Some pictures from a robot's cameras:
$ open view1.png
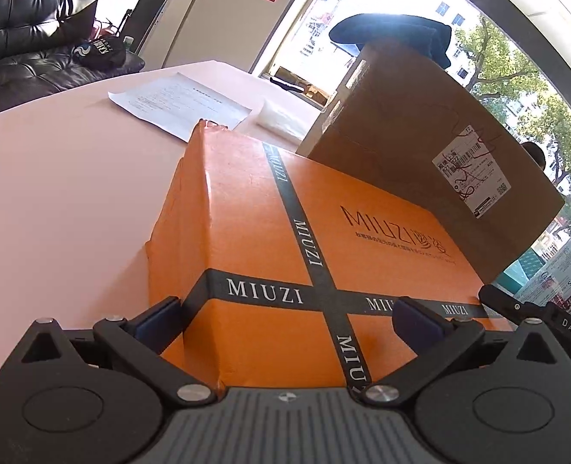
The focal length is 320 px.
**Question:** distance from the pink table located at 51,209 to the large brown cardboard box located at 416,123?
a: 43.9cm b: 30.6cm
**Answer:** a: 43.9cm

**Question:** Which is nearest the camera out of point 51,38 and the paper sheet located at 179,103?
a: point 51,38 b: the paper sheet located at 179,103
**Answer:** b: the paper sheet located at 179,103

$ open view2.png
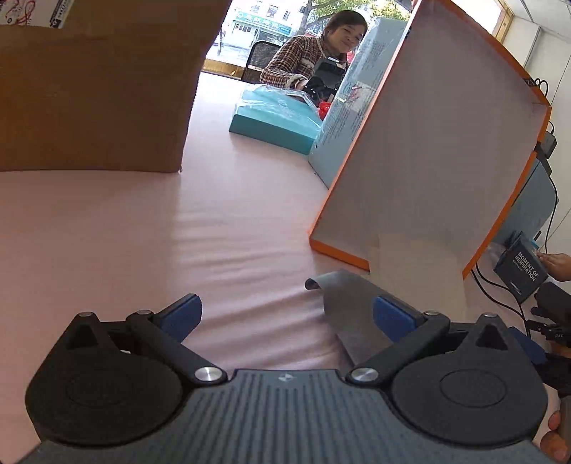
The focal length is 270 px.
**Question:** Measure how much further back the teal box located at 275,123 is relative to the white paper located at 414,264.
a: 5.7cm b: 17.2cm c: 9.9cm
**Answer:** b: 17.2cm

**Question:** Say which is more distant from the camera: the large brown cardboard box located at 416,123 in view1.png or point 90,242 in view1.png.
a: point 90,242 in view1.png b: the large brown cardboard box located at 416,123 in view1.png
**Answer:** b: the large brown cardboard box located at 416,123 in view1.png

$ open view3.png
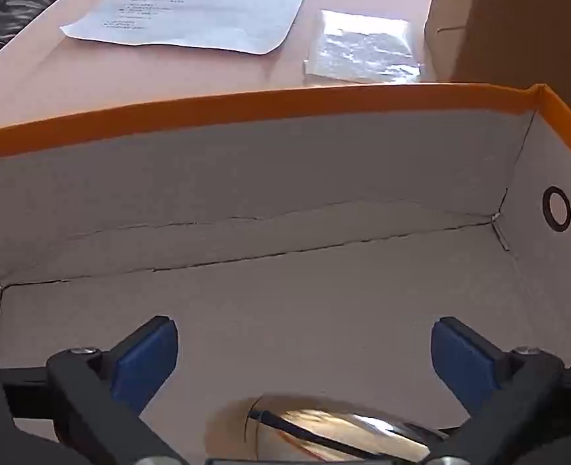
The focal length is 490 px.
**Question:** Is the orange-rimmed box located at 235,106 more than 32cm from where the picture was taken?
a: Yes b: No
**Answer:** b: No

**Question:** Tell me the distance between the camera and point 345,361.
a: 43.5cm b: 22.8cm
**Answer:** b: 22.8cm

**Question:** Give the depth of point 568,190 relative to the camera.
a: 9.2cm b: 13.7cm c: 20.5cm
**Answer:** c: 20.5cm

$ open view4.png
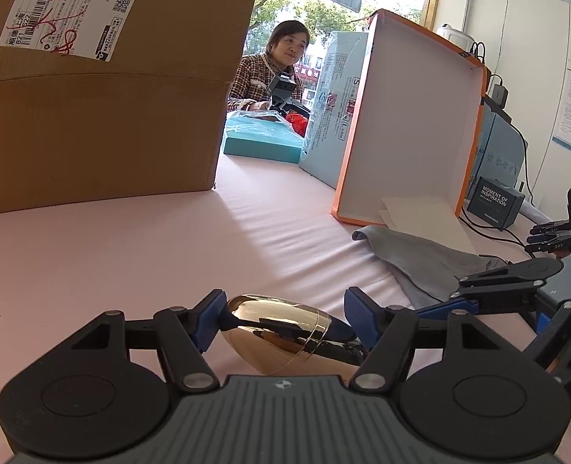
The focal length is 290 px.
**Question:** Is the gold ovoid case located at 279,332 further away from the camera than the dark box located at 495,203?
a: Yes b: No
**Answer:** b: No

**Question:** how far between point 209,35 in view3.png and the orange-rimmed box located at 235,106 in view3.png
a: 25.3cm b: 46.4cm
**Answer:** a: 25.3cm

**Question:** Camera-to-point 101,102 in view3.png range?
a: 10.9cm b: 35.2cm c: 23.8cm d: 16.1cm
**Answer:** b: 35.2cm

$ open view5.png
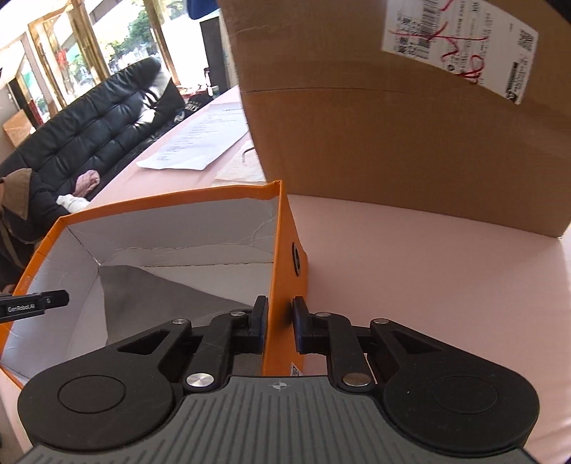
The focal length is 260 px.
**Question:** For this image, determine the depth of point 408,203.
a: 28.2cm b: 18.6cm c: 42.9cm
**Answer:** a: 28.2cm

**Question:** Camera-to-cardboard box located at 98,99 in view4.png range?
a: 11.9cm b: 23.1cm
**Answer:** b: 23.1cm

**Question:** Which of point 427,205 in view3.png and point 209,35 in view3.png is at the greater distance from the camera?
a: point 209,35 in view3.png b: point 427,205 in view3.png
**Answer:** a: point 209,35 in view3.png

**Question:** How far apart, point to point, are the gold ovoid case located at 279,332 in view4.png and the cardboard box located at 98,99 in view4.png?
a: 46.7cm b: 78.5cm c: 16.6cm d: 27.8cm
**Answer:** d: 27.8cm

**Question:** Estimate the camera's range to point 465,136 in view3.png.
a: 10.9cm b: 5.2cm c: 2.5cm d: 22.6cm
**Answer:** d: 22.6cm

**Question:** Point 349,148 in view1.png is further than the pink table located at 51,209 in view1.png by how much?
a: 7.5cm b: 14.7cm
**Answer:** b: 14.7cm

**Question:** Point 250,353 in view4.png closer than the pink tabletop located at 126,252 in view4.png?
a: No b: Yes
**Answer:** b: Yes

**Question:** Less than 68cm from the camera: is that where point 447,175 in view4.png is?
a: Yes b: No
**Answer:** a: Yes

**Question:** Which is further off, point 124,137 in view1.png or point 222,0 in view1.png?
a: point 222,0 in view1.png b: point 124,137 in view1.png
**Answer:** a: point 222,0 in view1.png

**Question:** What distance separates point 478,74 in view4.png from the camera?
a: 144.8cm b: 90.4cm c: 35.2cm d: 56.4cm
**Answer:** c: 35.2cm

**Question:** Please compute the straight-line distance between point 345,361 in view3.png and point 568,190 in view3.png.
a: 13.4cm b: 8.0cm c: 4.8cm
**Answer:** a: 13.4cm

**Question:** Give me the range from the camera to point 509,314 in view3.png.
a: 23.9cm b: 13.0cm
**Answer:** a: 23.9cm

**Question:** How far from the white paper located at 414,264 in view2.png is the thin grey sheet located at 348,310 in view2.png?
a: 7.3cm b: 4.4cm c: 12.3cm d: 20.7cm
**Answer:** c: 12.3cm

